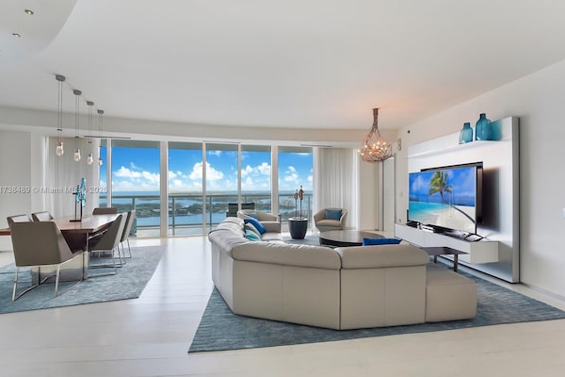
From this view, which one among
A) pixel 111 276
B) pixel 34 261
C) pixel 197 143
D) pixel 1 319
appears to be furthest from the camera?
pixel 197 143

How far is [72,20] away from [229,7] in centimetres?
131

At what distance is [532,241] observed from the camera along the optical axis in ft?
11.6

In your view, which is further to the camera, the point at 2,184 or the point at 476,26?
the point at 2,184

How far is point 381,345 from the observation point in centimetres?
223

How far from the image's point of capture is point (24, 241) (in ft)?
10.9

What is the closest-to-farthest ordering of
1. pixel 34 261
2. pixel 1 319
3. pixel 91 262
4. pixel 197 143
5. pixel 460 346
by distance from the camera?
pixel 460 346 < pixel 1 319 < pixel 34 261 < pixel 91 262 < pixel 197 143

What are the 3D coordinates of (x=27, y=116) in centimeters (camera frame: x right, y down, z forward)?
(-445, -126, 529)

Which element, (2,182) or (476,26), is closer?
(476,26)

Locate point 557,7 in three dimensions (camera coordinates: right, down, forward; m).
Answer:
(2.08, -1.37, 2.22)

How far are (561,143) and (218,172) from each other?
658cm

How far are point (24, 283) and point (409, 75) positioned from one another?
5.46 metres

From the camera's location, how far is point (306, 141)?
281 inches

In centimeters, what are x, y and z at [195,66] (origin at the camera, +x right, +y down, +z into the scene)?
(-99, -139, 341)

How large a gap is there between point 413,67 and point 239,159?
5194mm

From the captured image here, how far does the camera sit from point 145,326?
103 inches

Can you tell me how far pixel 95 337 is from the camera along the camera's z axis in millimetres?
2421

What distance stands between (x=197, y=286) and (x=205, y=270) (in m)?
0.72

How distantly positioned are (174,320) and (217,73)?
2.75 m

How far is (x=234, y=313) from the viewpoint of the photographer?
279 centimetres

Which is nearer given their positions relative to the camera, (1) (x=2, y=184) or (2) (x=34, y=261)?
(2) (x=34, y=261)

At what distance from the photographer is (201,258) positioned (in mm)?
5040

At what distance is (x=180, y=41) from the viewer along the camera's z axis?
9.29 ft
